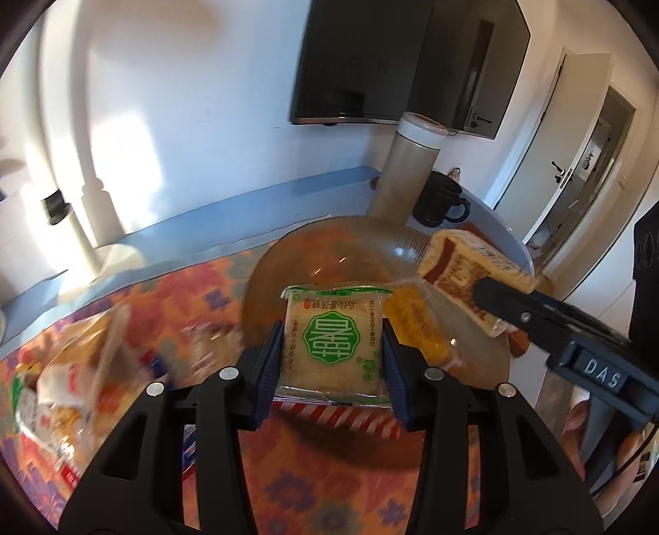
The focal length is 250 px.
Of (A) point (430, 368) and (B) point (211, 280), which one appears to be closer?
(A) point (430, 368)

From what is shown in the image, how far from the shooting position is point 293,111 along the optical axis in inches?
10.18

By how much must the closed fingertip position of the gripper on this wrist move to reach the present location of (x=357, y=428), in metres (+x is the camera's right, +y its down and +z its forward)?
(0.020, 0.082, 0.023)

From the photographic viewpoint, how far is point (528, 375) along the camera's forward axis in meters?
0.269

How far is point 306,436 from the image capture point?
0.139 m

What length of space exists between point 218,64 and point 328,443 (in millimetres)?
407

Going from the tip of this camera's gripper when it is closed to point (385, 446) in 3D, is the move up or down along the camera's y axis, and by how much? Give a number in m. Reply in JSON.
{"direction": "down", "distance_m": 0.096}

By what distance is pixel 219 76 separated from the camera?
240mm

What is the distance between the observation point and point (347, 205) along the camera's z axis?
0.449m

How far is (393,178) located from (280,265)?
21.4 cm

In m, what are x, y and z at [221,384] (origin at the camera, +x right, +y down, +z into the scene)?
(-0.034, 0.038, 0.069)

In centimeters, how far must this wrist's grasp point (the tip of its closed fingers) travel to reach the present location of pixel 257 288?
9.7

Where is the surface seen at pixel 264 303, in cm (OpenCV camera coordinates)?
(-5.3, 3.2, 20.4)

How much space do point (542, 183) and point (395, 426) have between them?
2092 millimetres

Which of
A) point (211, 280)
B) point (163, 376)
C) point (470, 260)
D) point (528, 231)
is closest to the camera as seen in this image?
point (470, 260)

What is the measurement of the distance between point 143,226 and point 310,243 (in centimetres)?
27.3

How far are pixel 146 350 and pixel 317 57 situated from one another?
362mm

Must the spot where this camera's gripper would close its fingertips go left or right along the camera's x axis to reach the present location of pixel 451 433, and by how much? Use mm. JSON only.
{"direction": "right", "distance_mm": 32}

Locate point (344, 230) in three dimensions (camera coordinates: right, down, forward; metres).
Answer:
(0.017, -0.038, 0.275)

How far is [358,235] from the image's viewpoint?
27.7cm

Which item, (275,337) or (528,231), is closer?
(275,337)

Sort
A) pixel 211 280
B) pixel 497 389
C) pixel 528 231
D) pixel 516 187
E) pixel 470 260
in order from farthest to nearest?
pixel 516 187
pixel 528 231
pixel 211 280
pixel 470 260
pixel 497 389

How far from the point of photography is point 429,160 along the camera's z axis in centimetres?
30.8

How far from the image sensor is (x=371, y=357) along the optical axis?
10.1 centimetres

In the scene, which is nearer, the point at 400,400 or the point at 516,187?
the point at 400,400

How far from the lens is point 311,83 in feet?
0.788

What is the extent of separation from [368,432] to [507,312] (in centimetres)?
12.4
